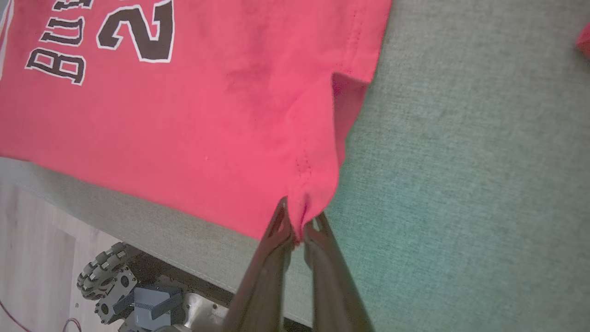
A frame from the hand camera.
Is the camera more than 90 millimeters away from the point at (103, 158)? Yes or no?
Yes
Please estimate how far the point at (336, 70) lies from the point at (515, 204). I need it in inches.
4.5 inches
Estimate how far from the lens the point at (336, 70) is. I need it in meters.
0.122 meters
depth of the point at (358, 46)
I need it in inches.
4.7 inches
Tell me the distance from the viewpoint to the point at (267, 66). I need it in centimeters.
13.5 centimeters
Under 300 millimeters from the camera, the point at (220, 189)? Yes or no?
Yes
